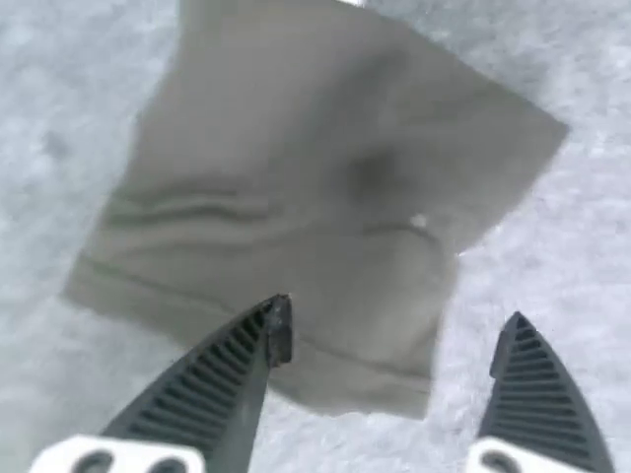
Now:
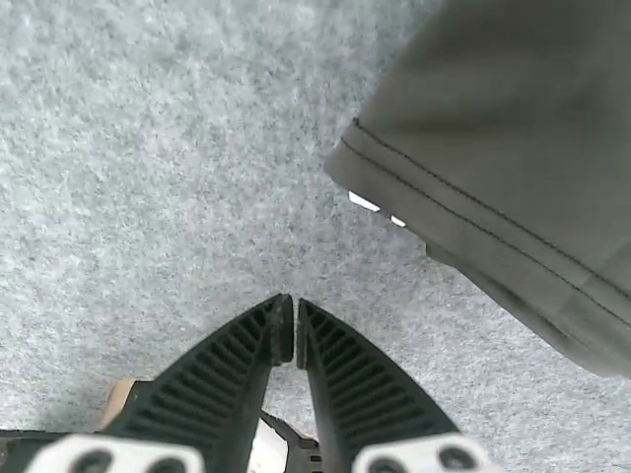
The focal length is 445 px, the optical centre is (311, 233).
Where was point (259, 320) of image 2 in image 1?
on the gripper
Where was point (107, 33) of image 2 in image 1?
out of view
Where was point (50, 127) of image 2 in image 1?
out of view
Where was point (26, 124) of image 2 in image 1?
out of view
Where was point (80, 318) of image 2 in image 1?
out of view
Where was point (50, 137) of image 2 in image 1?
out of view
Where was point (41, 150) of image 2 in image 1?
out of view
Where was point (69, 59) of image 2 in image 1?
out of view
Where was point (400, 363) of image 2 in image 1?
hidden
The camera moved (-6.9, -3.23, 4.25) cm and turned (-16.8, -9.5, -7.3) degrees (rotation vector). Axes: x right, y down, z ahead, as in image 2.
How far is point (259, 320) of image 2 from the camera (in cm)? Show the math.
Same point in image 1: it moves with the camera, so can't triangulate
Depth ~ 12.6 cm
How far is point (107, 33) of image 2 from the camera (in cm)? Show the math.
Same point in image 1: out of view, so can't triangulate
Depth ~ 16.2 cm
